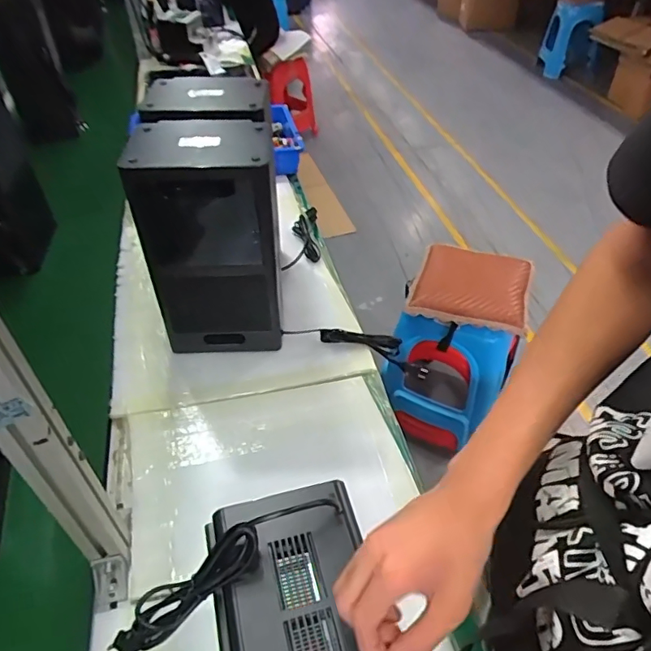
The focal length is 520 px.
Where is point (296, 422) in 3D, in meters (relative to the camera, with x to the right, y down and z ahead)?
(-0.045, 0.151, 0.804)

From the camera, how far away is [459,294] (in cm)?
130.9

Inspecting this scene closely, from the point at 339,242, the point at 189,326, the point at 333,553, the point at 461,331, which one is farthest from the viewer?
the point at 339,242

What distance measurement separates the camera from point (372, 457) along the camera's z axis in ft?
2.47

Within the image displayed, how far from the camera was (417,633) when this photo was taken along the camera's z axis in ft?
1.17

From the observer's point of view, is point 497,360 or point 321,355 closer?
point 321,355

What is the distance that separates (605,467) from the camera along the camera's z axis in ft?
1.03

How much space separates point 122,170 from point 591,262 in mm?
545

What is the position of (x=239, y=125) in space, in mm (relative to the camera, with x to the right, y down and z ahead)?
(-124, -289, 747)

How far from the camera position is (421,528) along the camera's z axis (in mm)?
363

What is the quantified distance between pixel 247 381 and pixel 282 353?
0.08 m

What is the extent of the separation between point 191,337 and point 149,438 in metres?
0.18

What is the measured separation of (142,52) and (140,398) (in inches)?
74.38

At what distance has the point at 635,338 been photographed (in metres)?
0.39

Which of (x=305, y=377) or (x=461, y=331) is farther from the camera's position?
(x=461, y=331)

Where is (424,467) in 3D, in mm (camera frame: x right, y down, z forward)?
(292, 416, 1520)

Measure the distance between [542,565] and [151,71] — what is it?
6.730 ft

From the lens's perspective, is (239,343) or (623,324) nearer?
(623,324)

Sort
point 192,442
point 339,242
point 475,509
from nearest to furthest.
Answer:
point 475,509 → point 192,442 → point 339,242

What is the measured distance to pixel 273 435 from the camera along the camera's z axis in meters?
0.79

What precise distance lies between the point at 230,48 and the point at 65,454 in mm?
2025

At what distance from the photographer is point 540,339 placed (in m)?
0.40

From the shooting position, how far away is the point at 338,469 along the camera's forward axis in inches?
29.22
